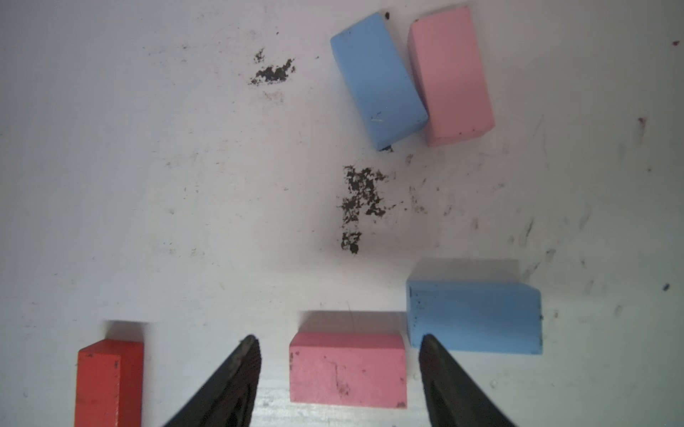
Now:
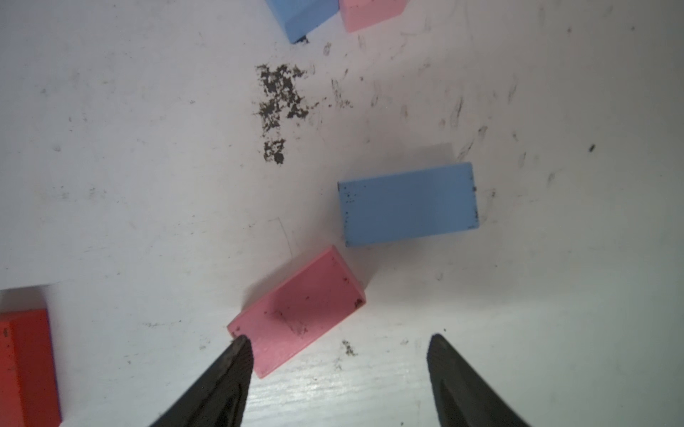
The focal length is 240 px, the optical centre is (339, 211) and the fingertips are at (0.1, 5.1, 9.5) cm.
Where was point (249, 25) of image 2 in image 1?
[342, 131]
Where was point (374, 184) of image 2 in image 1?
[444, 296]
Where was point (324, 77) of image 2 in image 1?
[403, 183]
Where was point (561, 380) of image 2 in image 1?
out of view
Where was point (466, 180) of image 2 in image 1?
[534, 308]
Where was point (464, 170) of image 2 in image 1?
[532, 298]
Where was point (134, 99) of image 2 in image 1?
[238, 179]
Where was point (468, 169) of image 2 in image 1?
[537, 297]
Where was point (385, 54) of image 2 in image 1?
[463, 170]
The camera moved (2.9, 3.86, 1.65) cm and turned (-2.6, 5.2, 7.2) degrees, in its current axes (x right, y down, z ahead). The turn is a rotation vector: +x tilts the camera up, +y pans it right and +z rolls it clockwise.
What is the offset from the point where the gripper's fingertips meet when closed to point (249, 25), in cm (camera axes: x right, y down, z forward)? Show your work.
In image 1: (342, 131)
Lens distortion: small
Without the rotation = (342, 131) rotated by (2.6, -5.2, -7.2) degrees = (309, 120)
Shift in y = 120 - 25 = 95 px
Pixels from centre = 120 - 211 = -91 px
Depth = (focal length * move down - pixels from centre * move ahead) / shift = (240 * 3.86 - (-91) * 1.65) / 95 = (926.4 - (-150.15)) / 95 = 1076.55 / 95 = 11.3 cm
Right of the camera: about -4.3 cm
Down from the camera: about -8.1 cm
Offset = (right, down, depth) - fingertips = (-4.3, -8.1, 11.3) - (0.1, 5.1, 9.5) = (-4.4, -13.2, 1.8) cm
Is that point where the fingertips would close? no
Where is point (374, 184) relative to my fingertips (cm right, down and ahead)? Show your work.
In image 1: (444, 296)
Lens distortion: small, but non-square pixels can throw off triangulation
Estimated depth: about 10.8 cm
Right of the camera = (x - centre x) * depth / focal length = (374 - 339) * 10.8 / 240 = 1.6 cm
Down from the camera = (y - centre y) * depth / focal length = (184 - 211) * 10.8 / 240 = -1.2 cm
Offset = (right, down, depth) - fingertips = (1.6, -1.2, 10.8) - (0.1, 5.1, 9.5) = (1.5, -6.3, 1.3) cm
Is that point where the fingertips would close? no
